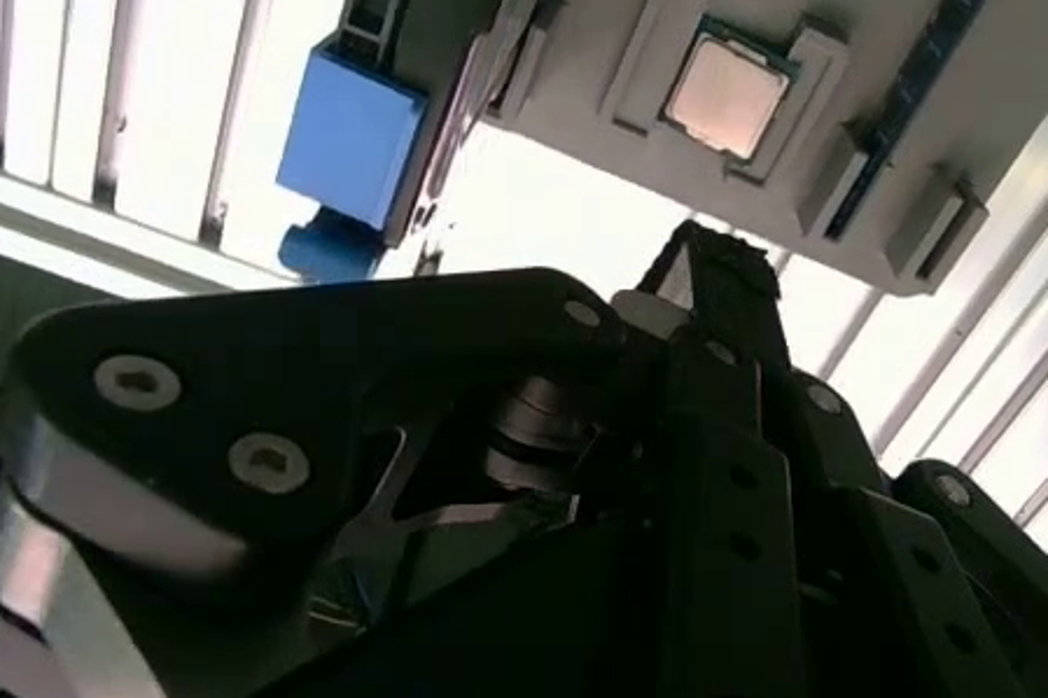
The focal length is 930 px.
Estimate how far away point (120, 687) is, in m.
0.067
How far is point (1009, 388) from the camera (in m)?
0.377
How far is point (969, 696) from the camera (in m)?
0.078
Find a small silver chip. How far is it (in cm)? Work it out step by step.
Position in the image: (727, 99)
Opposite edges: (681, 73), (771, 118)
Apparent span = √((771 - 681)² + (118 - 73)²) = 101 px
Physical span ≈ 3.2 cm
Depth = focal length · physical span / apparent span = 930 · 3.2 / 101 = 29.5 cm
